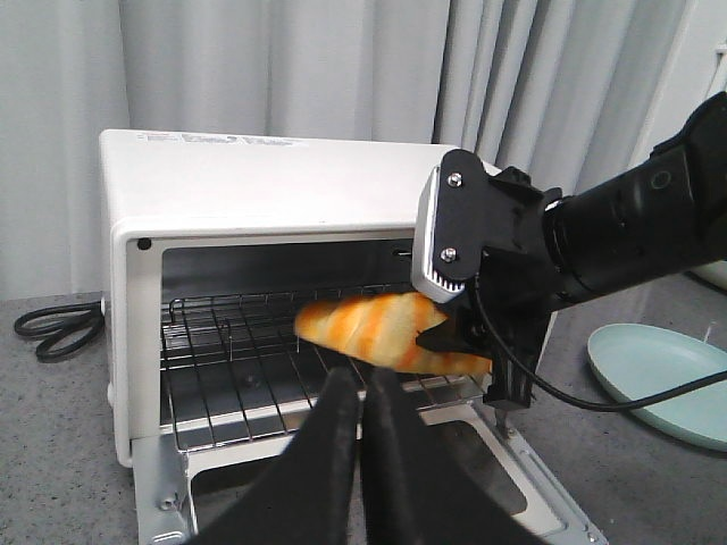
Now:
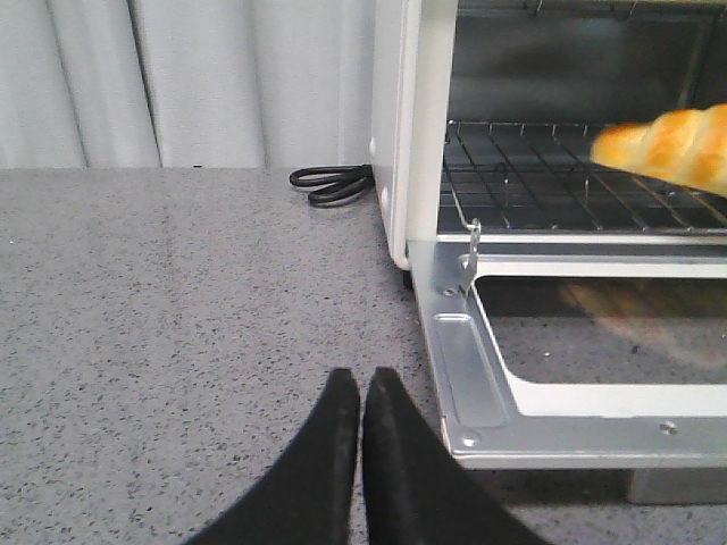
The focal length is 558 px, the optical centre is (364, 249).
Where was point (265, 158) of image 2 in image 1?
out of view
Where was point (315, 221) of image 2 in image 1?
[43, 385]
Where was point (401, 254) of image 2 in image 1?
[125, 455]
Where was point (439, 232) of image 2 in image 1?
[161, 423]
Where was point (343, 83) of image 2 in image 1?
[72, 219]
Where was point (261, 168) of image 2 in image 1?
out of view
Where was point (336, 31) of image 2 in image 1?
[60, 172]
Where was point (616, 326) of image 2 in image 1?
hidden
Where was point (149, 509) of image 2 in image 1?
out of view
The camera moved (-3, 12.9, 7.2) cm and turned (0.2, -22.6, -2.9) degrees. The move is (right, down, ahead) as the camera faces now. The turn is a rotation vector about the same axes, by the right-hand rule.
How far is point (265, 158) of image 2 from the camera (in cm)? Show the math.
Match in image 1: out of view, so can't triangulate
Depth by eye ≈ 59.6 cm
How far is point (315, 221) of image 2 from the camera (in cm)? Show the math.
Match in image 1: (43, 385)
Lens distortion: small
With the camera's turn undone = (43, 385) rotated by (-0.2, 22.6, 2.9) degrees = (287, 360)
Disparity in y = 360 - 221 = 139 px
Pixels from centre = 360 - 249 = 111 px
Depth = (focal length * move down - pixels from centre * move ahead) / disparity = (558 * 12.9 - 111 * 7.2) / 139 = (7198.2 - 799.2) / 139 = 6399 / 139 = 46.0 cm
